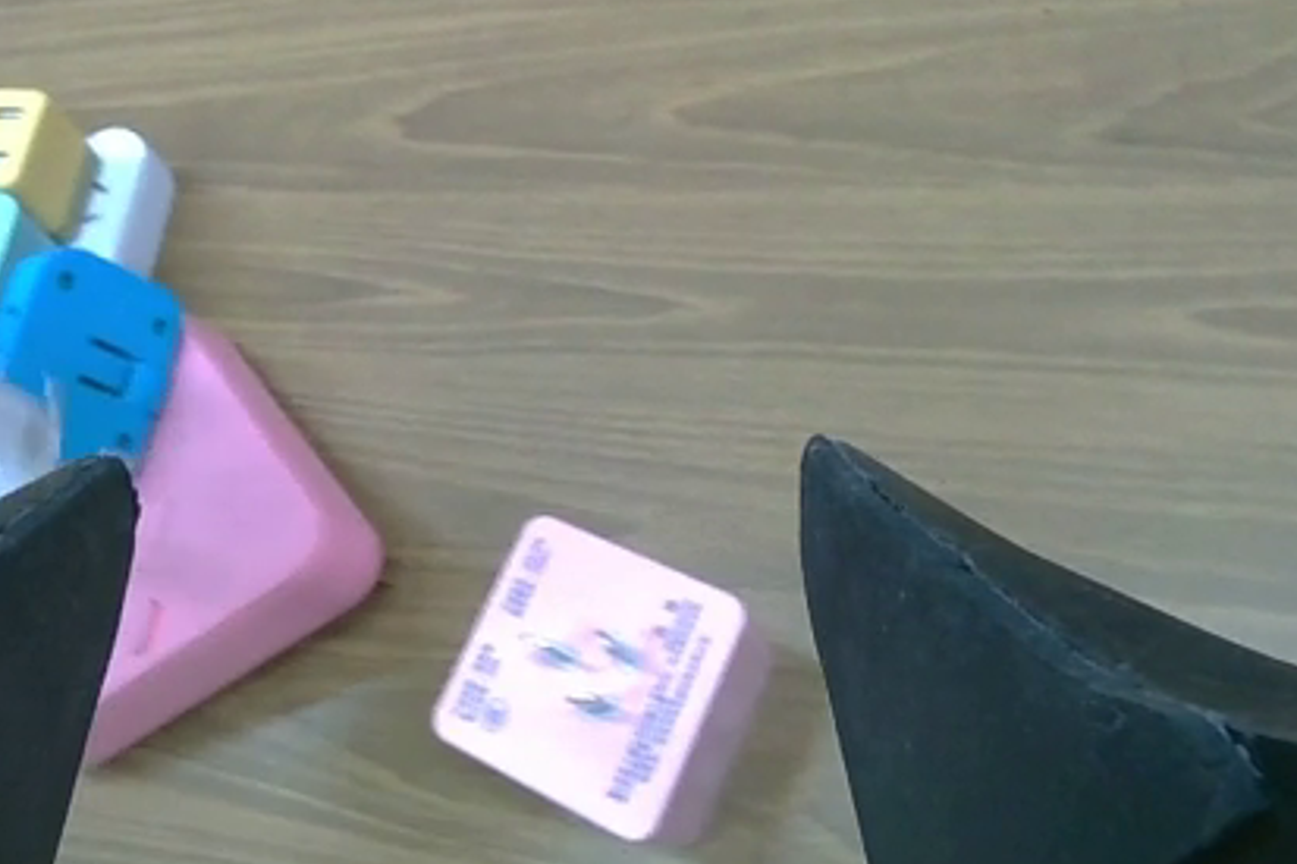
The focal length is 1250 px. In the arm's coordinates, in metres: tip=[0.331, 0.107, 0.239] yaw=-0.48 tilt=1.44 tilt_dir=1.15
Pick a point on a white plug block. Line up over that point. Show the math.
White plug block: pixel (127, 212)
Spot straight below the gripper: (791, 794)
Offset right in the image ≈ -0.212 m
Offset up in the image ≈ 0.214 m
Image right, in the arm's axes = (cos(yaw), sin(yaw)) = (cos(-0.48), sin(-0.48)) = (0.887, -0.462)
Image up, in the arm's axes = (-sin(yaw), cos(yaw)) = (0.462, 0.887)
Move = offset right × image right + offset up × image up = -0.212 × (0.887, -0.462) + 0.214 × (0.462, 0.887) = (-0.089, 0.288) m
Target = tip + move = (0.331, 0.107) + (-0.089, 0.288) = (0.242, 0.395) m
Distance to move = √((-0.089)² + 0.288²) = 0.301 m
Lined up before moving (within 0.02 m)? 0.301 ≥ 0.02, so no
